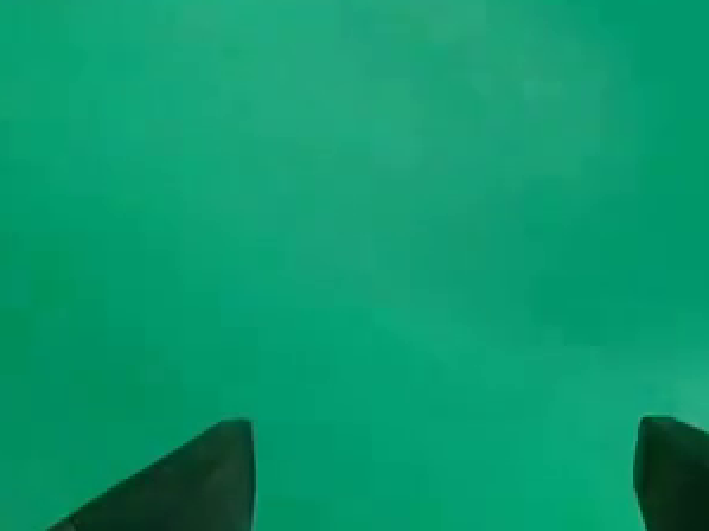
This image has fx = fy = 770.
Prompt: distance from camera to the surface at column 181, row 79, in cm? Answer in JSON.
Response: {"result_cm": 27.3}

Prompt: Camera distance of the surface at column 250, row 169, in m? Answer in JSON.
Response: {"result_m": 0.266}

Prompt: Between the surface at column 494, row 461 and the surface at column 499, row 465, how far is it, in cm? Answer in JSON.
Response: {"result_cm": 0.2}

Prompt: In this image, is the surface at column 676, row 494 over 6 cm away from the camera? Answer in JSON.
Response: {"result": true}

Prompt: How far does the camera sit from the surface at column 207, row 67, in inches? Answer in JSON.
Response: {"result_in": 10.6}

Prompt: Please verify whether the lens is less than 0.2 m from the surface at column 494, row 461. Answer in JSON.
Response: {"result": false}

